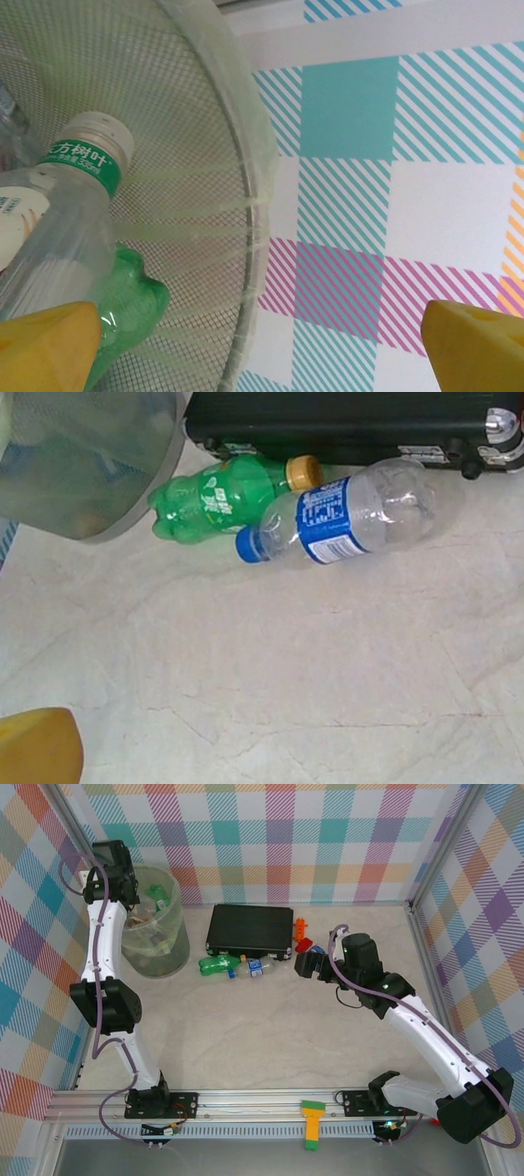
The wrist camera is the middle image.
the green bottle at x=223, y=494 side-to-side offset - Left: 9.1 centimeters
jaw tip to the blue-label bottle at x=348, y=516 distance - 26.5 centimeters
